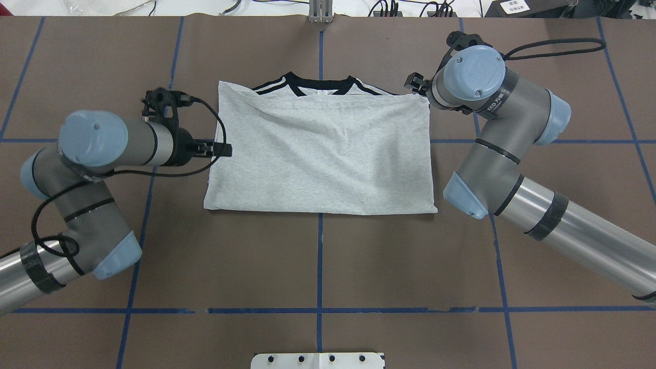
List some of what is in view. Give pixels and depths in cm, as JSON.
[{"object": "aluminium frame post", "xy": [320, 11], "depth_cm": 99.1}]
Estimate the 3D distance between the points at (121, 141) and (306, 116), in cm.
46.5
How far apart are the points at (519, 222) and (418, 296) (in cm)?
30.9
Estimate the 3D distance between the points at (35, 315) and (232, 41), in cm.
80.0
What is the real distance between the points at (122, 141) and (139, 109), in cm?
48.0
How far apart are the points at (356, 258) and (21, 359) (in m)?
0.700
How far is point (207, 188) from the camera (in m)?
0.845
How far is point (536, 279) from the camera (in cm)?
78.9
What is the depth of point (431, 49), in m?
1.003
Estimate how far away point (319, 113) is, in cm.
90.7
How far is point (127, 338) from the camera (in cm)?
73.4
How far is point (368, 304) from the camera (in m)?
0.764
